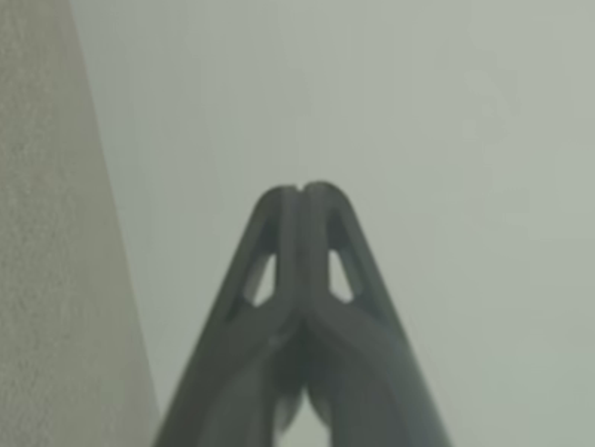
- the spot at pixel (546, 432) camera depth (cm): 90.5
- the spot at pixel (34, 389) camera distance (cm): 33.6
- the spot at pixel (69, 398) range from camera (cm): 37.7
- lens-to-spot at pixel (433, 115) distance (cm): 65.1
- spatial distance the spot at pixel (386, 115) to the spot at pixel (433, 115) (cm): 4.3
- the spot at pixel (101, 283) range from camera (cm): 42.6
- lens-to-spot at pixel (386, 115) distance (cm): 65.2
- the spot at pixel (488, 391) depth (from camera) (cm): 89.6
